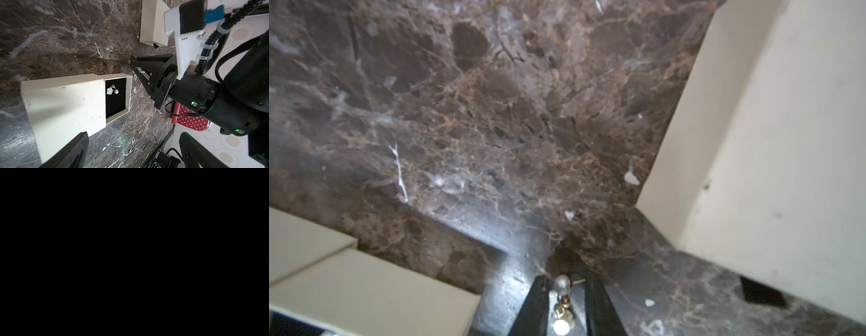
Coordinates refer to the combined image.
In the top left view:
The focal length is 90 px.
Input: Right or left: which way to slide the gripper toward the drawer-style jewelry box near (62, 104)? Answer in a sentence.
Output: With the gripper as reference, the drawer-style jewelry box near (62, 104) sits to the left.
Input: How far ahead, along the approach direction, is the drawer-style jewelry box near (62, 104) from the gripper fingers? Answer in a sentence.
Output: The approach depth from the fingertips to the drawer-style jewelry box near (62, 104) is about 1.8 centimetres.
